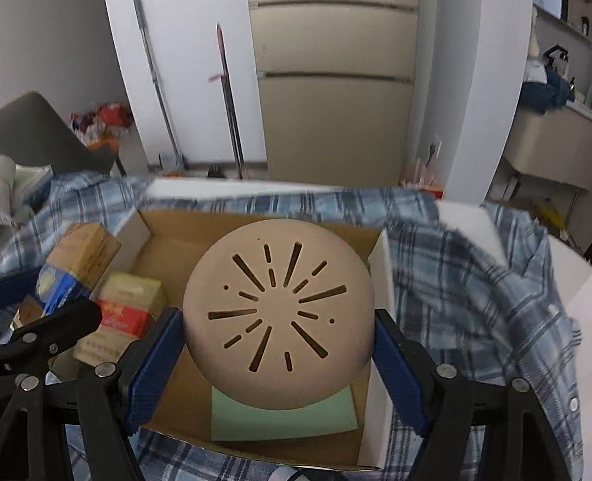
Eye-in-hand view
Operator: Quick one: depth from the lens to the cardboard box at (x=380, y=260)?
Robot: Approx. 8.8 in.
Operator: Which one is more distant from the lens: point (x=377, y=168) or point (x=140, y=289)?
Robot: Point (x=377, y=168).
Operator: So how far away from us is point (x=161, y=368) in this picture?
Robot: Approx. 3.3 in.
